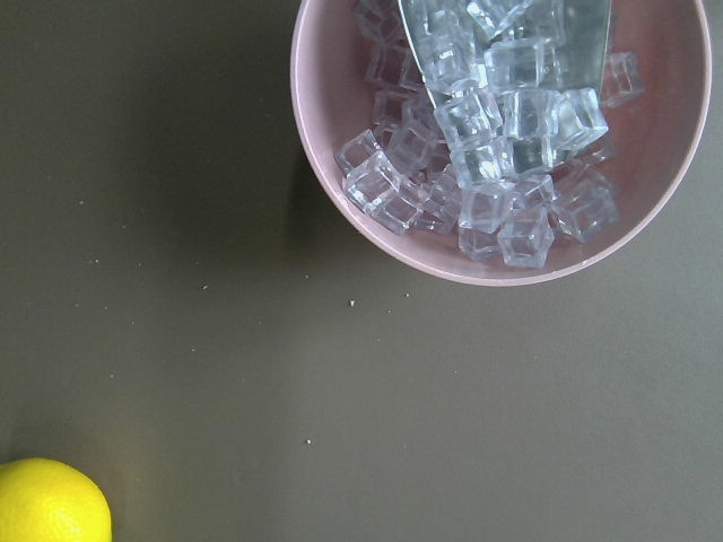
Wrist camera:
please estimate depth for the surface at x=269, y=229
Answer:
34.7 cm
please estimate depth for the surface at x=458, y=62
Answer:
25.1 cm
please estimate depth for the surface at x=323, y=147
Answer:
26.5 cm
please estimate depth for the surface at x=177, y=366
Answer:
35.4 cm
please estimate depth for the surface at x=176, y=93
Answer:
34.0 cm
please estimate depth for the surface at x=193, y=68
Answer:
33.9 cm
